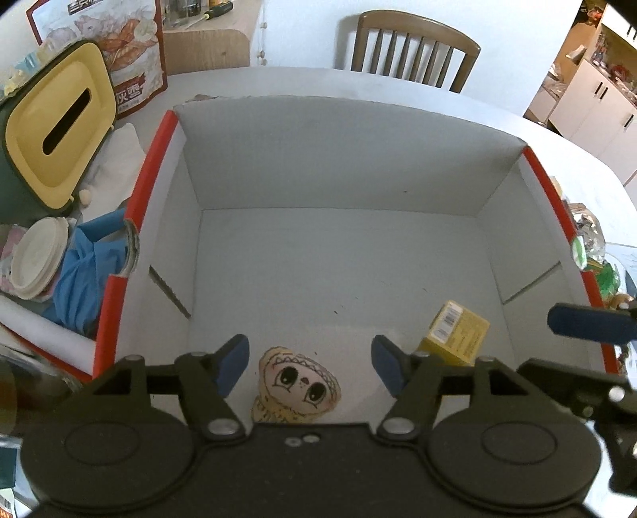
<question>Depth to the spot at pixel (x=86, y=216), please. In centimeters, please.</question>
<answer>22.4 centimeters</answer>
<question>The spot at pixel (x=410, y=412) is how far from the camera (centimeters)?</question>
<answer>6.6 centimeters</answer>
<question>Is the distance from the camera to the spot at pixel (x=428, y=459) greater than the distance to the spot at pixel (x=348, y=338)?</question>
<answer>no</answer>
<question>Please tell me whether the spot at pixel (x=423, y=415) or the spot at pixel (x=309, y=132) is farther from the camera.</question>
<answer>the spot at pixel (x=309, y=132)</answer>
<question>How far into the scene is the spot at pixel (x=181, y=427), counting from the camera (centimeters)?</question>
<answer>5.6 centimeters</answer>
<question>Not the pixel distance, the real one: how far is the spot at pixel (x=410, y=412) from the spot at pixel (x=309, y=132) (centimeters)?</question>
<answer>20.5 centimeters</answer>
